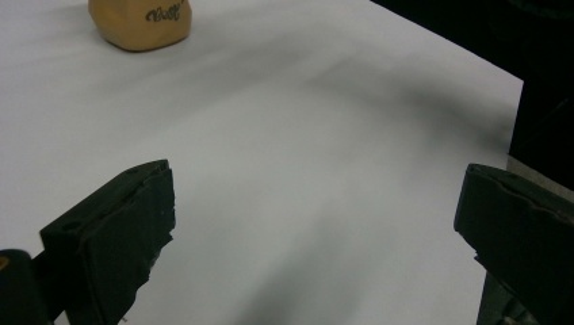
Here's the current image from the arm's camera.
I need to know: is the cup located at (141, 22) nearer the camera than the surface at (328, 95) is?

Yep

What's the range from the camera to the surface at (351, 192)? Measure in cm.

21.1 cm

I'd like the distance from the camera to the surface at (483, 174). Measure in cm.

7.7 cm

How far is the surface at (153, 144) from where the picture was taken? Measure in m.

0.197 m

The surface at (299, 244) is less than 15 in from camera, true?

Yep

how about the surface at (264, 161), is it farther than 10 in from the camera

Nope

